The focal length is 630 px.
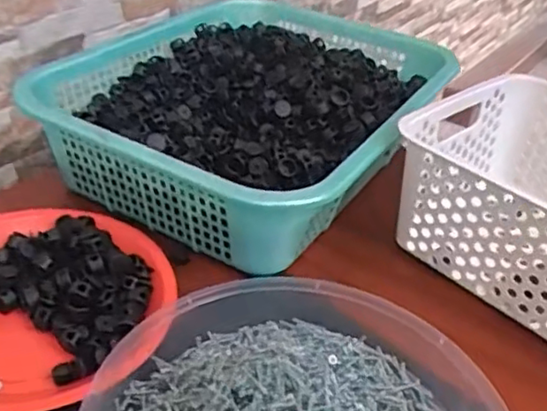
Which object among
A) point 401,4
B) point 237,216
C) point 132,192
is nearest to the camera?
point 237,216

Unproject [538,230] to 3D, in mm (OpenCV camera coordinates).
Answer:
(180, 17, 434)

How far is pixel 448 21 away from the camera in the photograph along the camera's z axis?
1.657 m

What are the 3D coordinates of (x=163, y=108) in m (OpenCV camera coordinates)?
(-0.104, -0.092, 0.592)

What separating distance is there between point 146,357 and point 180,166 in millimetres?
130

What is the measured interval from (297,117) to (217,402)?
30.3 centimetres

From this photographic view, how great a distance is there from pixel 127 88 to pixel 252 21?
21.3 cm

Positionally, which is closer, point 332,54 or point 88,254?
point 88,254

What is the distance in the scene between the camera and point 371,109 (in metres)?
0.571

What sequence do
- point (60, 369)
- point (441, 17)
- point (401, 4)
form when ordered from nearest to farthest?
1. point (60, 369)
2. point (401, 4)
3. point (441, 17)

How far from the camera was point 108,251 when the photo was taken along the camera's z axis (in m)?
0.458

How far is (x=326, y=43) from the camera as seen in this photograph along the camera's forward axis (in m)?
0.734

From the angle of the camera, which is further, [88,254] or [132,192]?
[132,192]

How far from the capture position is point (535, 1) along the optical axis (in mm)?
2348

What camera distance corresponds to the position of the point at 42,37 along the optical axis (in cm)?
65.1

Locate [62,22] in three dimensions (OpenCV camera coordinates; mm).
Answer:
(-224, -194, 661)

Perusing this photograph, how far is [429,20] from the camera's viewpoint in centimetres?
153.2

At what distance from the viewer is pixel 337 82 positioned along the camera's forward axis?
1.970ft

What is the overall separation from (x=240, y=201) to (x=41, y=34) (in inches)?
13.95

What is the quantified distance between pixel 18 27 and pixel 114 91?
0.121 meters

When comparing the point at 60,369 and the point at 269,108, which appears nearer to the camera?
the point at 60,369

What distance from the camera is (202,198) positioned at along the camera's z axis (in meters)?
0.461

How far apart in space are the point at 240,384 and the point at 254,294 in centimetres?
9.3
